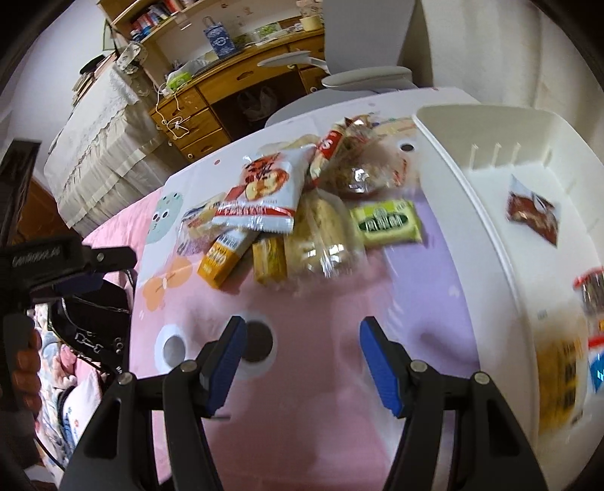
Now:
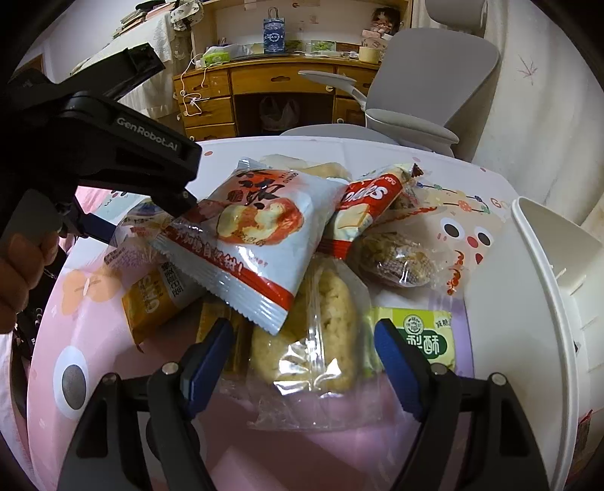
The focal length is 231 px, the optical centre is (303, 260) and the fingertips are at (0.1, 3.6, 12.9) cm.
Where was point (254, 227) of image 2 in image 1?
[265, 188]
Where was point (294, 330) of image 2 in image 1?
[303, 235]
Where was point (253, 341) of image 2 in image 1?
[285, 252]
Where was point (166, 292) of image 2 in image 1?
[228, 249]
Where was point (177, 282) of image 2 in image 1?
[233, 241]
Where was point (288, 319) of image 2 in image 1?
[297, 226]
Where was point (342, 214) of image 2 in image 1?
[313, 163]
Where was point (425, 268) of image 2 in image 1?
[379, 178]
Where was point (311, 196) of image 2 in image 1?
[290, 161]
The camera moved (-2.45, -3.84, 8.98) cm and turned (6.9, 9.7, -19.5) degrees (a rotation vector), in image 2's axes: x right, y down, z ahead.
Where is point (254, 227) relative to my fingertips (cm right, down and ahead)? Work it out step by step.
Match in image 1: (265, 188)
Lens distortion: too large to triangulate
Estimated depth ≈ 11.0 cm
Right of the camera = (x - centre x) * depth / focal length = (254 - 303) * 11.0 / 231 = -2.3 cm
Down from the camera = (y - centre y) * depth / focal length = (227 - 260) * 11.0 / 231 = -1.6 cm
From the fingertips = (right, down, depth) - fingertips = (-2.3, -1.6, 11.0) - (0.1, 3.6, 12.9) = (-2.4, -5.2, -1.9) cm
Between the fingers? no
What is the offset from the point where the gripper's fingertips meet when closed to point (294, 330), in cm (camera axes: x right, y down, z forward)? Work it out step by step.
Match in image 1: (303, 235)
Lens distortion: small
With the camera's turn undone = (303, 235) rotated by (-6.9, -9.7, 19.5) degrees = (268, 257)
Shift in y = 257 - 330 = -73 px
Pixels from centre = 257 - 260 = -3 px
Depth = (focal length * move down - pixels from centre * move ahead) / shift = (231 * (-3.84) - (-3) * 8.98) / (-73) = (-887.04 - (-26.94)) / (-73) = -860.1 / (-73) = 11.8 cm
Right of the camera = (x - centre x) * depth / focal length = (294 - 303) * 11.8 / 231 = -0.5 cm
Down from the camera = (y - centre y) * depth / focal length = (330 - 260) * 11.8 / 231 = 3.6 cm
From the fingertips = (right, down, depth) - fingertips = (-0.5, 3.6, 11.8) - (0.1, 3.6, 12.9) = (-0.6, 0.0, -1.1) cm
Between the fingers? yes
